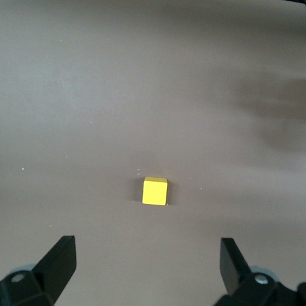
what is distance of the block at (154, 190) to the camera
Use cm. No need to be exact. 53
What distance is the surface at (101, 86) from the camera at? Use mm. 559
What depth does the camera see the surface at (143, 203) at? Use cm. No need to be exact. 58
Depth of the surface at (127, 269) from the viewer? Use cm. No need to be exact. 59
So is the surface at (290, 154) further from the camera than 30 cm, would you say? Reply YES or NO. YES
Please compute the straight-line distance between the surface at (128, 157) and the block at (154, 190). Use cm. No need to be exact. 10
